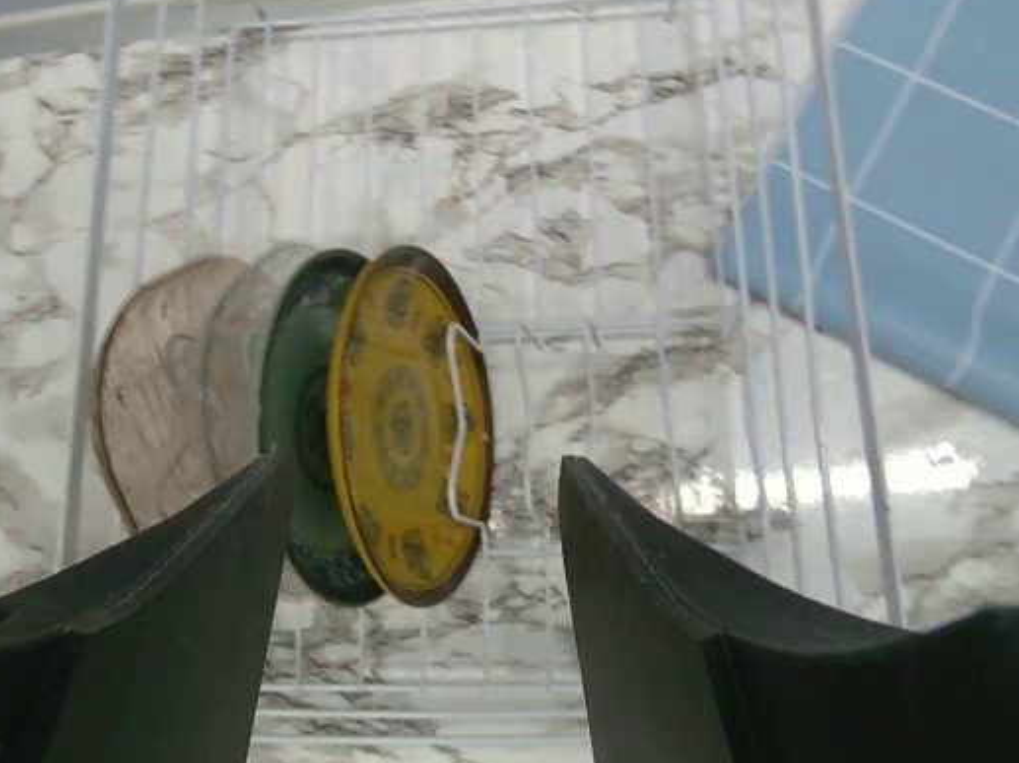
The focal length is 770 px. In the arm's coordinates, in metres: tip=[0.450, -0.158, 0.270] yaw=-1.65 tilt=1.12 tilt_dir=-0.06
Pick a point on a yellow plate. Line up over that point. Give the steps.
Yellow plate: pixel (393, 397)
Going straight down, the gripper lands at: (463, 533)
Offset right in the picture ≈ -0.027 m
Offset up in the picture ≈ 0.055 m
Picture right, in the arm's axes = (cos(yaw), sin(yaw)) = (cos(-1.65), sin(-1.65)) = (-0.079, -0.997)
Picture up, in the arm's axes = (-sin(yaw), cos(yaw)) = (0.997, -0.079)
Move = offset right × picture right + offset up × picture up = -0.027 × (-0.079, -0.997) + 0.055 × (0.997, -0.079) = (0.057, 0.023) m
Goal = tip + move = (0.450, -0.158) + (0.057, 0.023) = (0.507, -0.135) m
Distance to move = √(0.057² + 0.023²) = 0.061 m
Already lined up (within 0.02 m)? 0.061 ≥ 0.02, so no
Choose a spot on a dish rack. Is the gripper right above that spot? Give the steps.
Dish rack: pixel (472, 127)
Going straight down, the gripper lands at: (463, 533)
Offset right in the picture ≈ 0.006 m
Offset up in the picture ≈ 0.228 m
Picture right, in the arm's axes = (cos(yaw), sin(yaw)) = (cos(-1.65), sin(-1.65)) = (-0.079, -0.997)
Picture up, in the arm's axes = (-sin(yaw), cos(yaw)) = (0.997, -0.079)
Move = offset right × picture right + offset up × picture up = 0.006 × (-0.079, -0.997) + 0.228 × (0.997, -0.079) = (0.227, -0.024) m
Goal = tip + move = (0.450, -0.158) + (0.227, -0.024) = (0.677, -0.182) m
Distance to move = √(0.227² + (-0.024)²) = 0.228 m
Lined up (within 0.02 m)? 0.228 ≥ 0.02, so no
